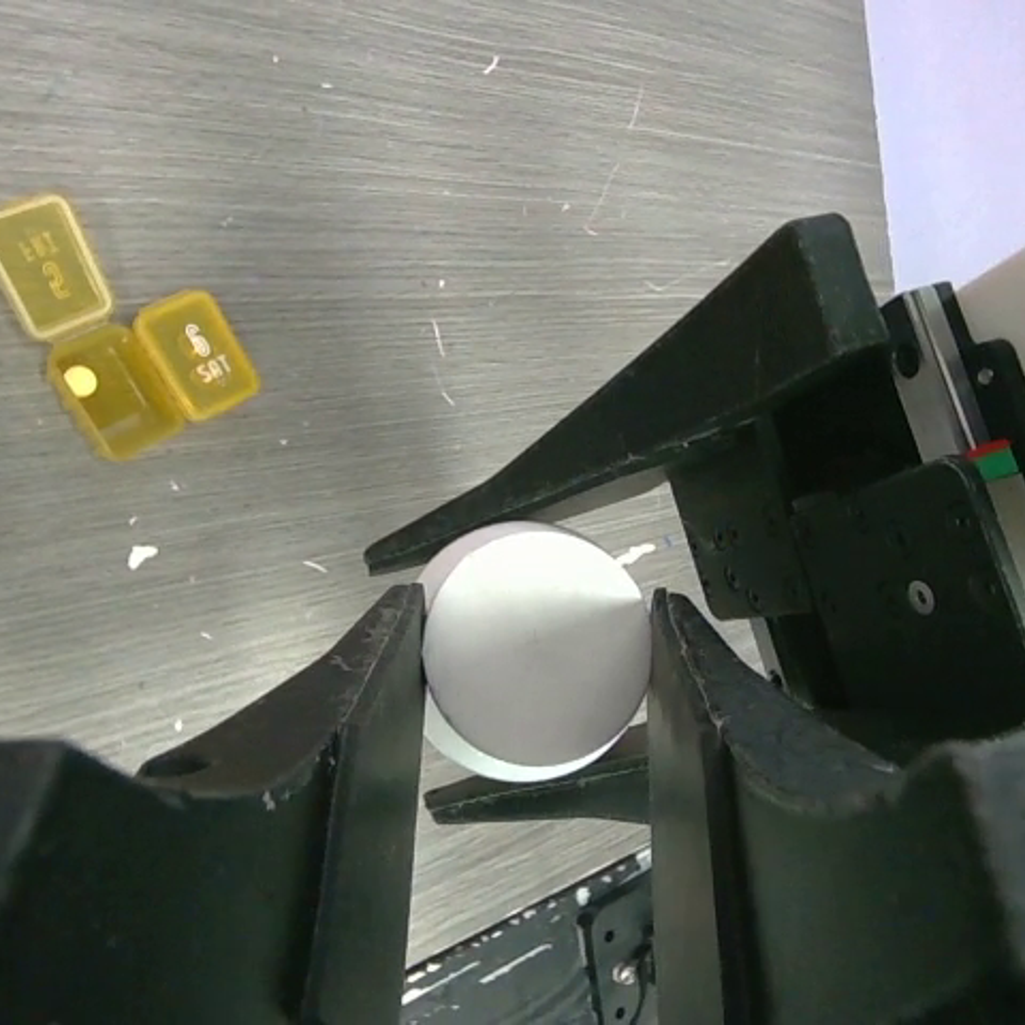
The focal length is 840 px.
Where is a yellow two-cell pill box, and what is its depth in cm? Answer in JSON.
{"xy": [33, 240], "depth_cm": 25.3}
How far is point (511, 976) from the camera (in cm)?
38.1
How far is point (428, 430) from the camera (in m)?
0.365
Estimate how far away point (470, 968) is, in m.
0.369
